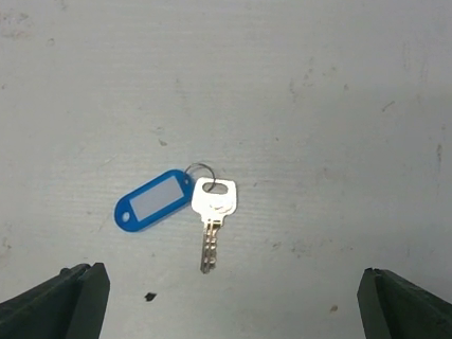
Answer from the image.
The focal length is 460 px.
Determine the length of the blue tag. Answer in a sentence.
I'd guess 1.9 inches.
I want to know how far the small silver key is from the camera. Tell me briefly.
Estimated at 10.1 inches.
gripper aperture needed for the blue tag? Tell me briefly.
Just about 0.9 inches.
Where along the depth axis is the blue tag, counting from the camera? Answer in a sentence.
That's 10.2 inches.
